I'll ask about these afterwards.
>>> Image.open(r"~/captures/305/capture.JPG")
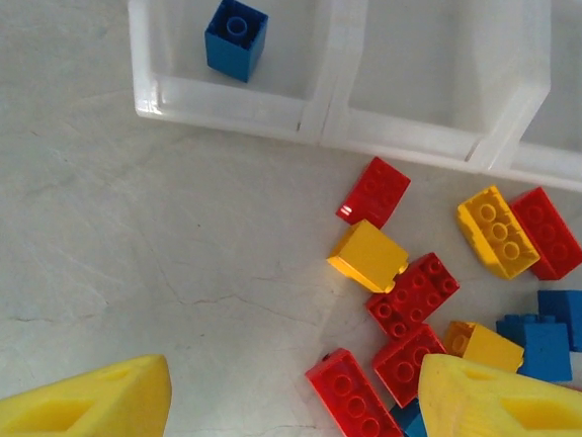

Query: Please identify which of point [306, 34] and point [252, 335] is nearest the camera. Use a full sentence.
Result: Checking point [306, 34] against point [252, 335], the one with less depth is point [252, 335].
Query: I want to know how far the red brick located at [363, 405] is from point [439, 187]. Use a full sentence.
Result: distance from the red brick located at [363, 405] to point [439, 187] is roughly 17.0 centimetres
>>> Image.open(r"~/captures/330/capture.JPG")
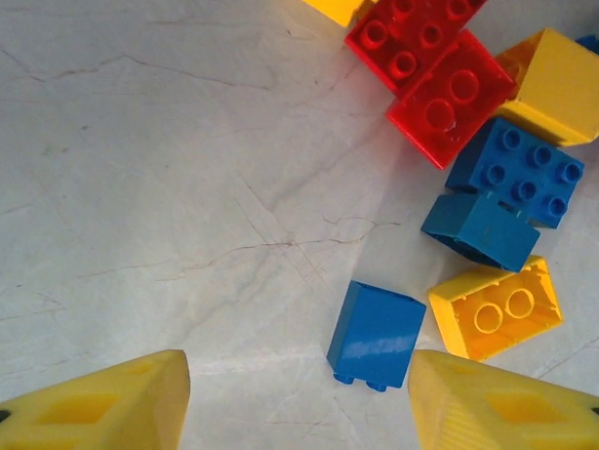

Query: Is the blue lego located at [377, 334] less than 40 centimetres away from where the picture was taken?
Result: yes
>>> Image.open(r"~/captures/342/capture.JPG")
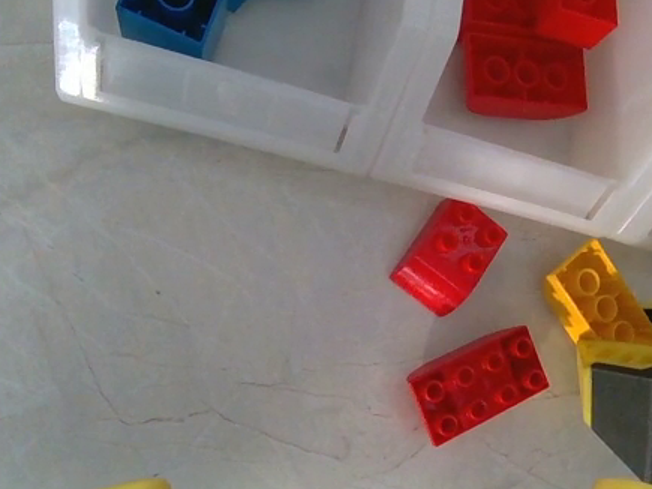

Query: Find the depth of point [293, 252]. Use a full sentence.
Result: The picture puts point [293, 252] at a depth of 26.5 centimetres.
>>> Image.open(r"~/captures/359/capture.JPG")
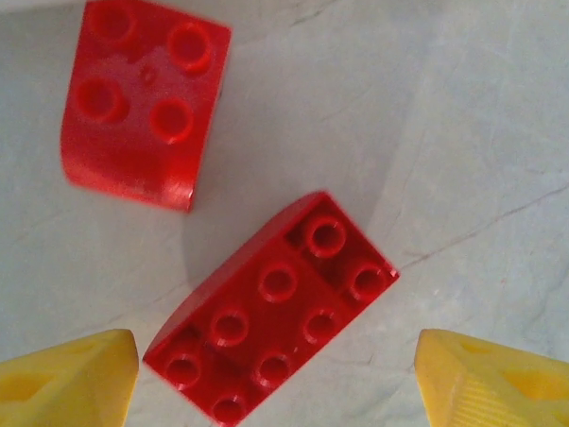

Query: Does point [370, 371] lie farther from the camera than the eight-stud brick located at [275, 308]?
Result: yes
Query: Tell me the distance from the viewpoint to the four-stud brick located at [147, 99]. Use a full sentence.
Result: Seen from the camera, the four-stud brick located at [147, 99] lies at a depth of 8.0 centimetres.
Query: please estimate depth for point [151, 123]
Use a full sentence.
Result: The distance between the lens and point [151, 123] is 7.9 centimetres.
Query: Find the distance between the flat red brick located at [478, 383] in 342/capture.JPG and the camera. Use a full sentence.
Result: The flat red brick located at [478, 383] in 342/capture.JPG appears at a camera distance of 25.5 centimetres.
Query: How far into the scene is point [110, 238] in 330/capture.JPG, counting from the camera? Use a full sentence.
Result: Point [110, 238] in 330/capture.JPG has a depth from the camera of 15.8 centimetres.
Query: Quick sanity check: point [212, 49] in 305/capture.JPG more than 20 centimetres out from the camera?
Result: yes
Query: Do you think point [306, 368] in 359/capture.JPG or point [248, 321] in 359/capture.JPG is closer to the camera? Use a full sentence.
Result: Of point [306, 368] in 359/capture.JPG and point [248, 321] in 359/capture.JPG, the lower depth value goes to point [248, 321] in 359/capture.JPG.
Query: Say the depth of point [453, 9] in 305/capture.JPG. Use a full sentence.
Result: Measured from the camera, point [453, 9] in 305/capture.JPG is 33.8 centimetres away.
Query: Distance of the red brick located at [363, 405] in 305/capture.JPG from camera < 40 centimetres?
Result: yes
